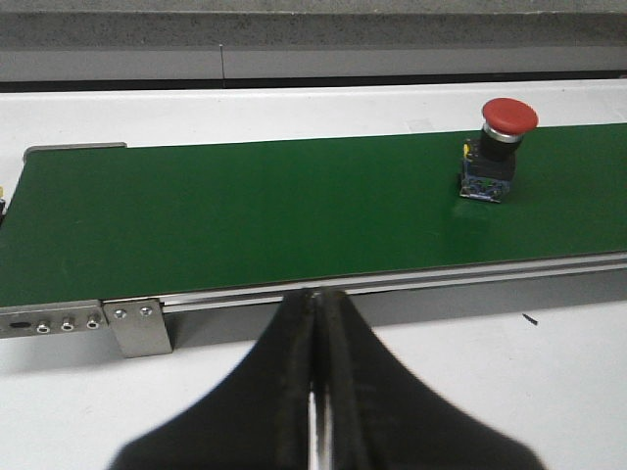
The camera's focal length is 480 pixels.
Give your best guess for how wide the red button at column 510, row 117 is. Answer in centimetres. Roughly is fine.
4
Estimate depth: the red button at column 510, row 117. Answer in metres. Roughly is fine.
0.35
